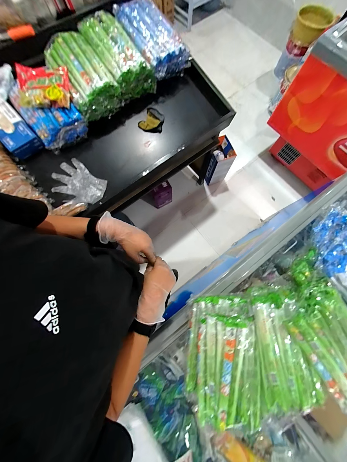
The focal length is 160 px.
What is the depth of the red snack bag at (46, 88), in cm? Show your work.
Endpoints: (17, 84), (70, 84)
True size ~ 21.7 cm
Size in pixels = 70 - 17 = 53 px
Depth = focal length * true size / size in pixels = 160 * 21.7 / 53 = 65.5 cm
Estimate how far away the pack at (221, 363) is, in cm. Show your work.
Endpoints: (210, 296), (225, 430)
True size ~ 41.3 cm
Size in pixels = sqrt((225 - 210)**2 + (430 - 296)**2) = 135 px
Depth = focal length * true size / size in pixels = 160 * 41.3 / 135 = 48.9 cm
